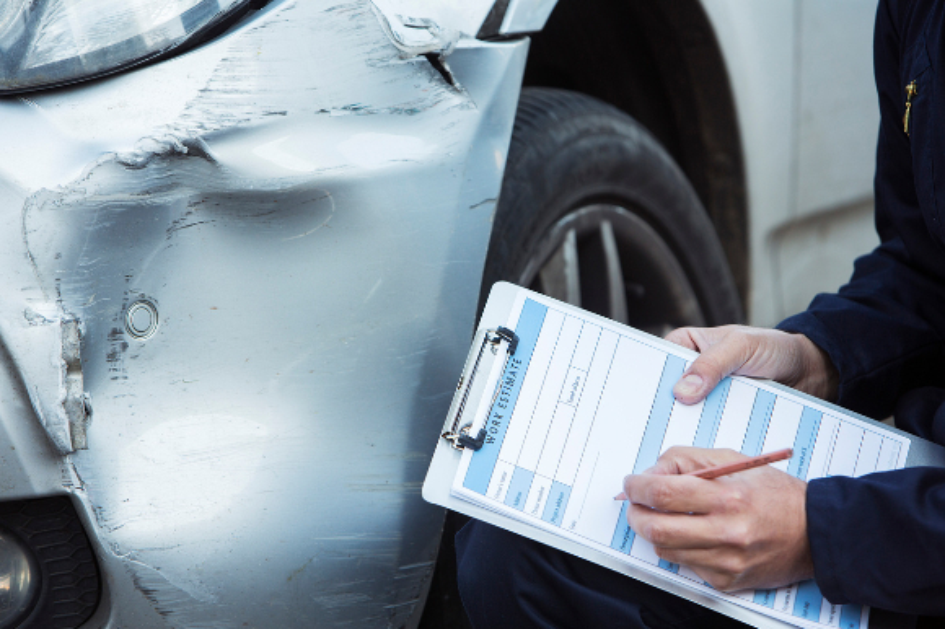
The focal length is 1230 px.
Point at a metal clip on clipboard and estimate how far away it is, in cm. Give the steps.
Location: (466, 388)
Edge pixels: (453, 447), (501, 328)
Size in pixels = √((501 − 453)² + (447 − 328)²) = 128 px
True size ≈ 10.0 cm
Distance = focal length × true size ÷ size in pixels = 1230 × 10.0 ÷ 128 = 96.1 cm
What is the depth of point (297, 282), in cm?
94.6
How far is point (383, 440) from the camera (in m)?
0.98
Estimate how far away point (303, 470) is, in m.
0.95
